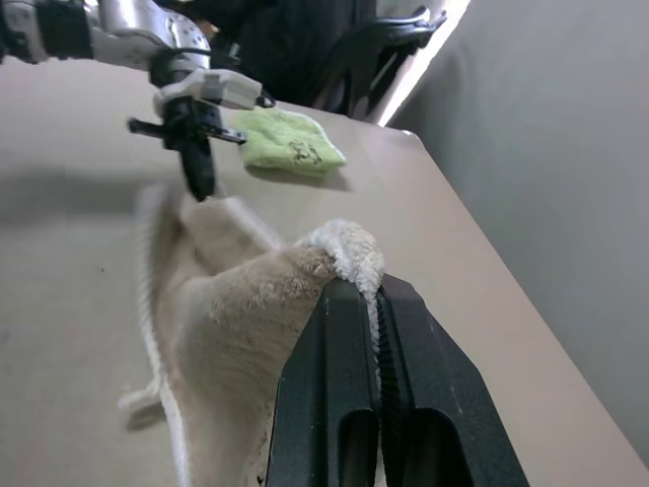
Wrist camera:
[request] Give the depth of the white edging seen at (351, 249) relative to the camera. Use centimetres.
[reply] 9.4 centimetres, roughly.
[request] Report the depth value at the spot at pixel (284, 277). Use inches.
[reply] The camera is 4.3 inches from the spot at pixel (284, 277).
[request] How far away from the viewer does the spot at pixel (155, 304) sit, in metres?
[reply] About 0.382 metres from the camera.
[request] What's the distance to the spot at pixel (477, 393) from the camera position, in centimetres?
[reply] 6.3 centimetres or so.
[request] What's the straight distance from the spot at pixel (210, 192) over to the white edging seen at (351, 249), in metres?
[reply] About 0.320 metres.
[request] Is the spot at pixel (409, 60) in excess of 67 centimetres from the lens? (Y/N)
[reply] Y
